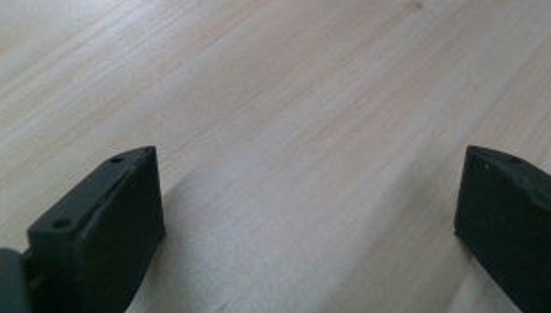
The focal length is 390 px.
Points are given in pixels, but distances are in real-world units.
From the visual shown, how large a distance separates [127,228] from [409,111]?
88mm

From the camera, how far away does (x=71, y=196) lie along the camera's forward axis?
0.066 m

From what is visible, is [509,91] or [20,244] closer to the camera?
[20,244]

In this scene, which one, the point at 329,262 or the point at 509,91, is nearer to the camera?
the point at 329,262

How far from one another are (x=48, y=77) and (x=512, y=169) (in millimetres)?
133

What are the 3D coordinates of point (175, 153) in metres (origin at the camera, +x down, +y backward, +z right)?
(-0.001, -0.112, -0.029)

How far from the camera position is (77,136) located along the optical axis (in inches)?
4.51

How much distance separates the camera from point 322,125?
0.383 ft

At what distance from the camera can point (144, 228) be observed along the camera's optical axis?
0.261ft

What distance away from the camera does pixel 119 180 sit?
7.1 centimetres

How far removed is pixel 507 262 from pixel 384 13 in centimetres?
9.6

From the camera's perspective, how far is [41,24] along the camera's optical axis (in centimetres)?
13.5

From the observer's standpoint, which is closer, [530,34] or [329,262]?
[329,262]

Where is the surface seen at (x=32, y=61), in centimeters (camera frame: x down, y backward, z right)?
(-3.2, -12.7, -8.2)

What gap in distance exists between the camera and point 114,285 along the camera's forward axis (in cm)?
6.6

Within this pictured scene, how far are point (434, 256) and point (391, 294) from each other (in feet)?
0.049

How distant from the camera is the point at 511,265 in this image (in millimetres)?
75

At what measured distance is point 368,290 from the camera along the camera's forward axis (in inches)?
3.76

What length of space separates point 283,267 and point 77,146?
70mm

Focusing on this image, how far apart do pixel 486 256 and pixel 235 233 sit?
0.058m

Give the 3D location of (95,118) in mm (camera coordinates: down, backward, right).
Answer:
(-12, -117, -56)
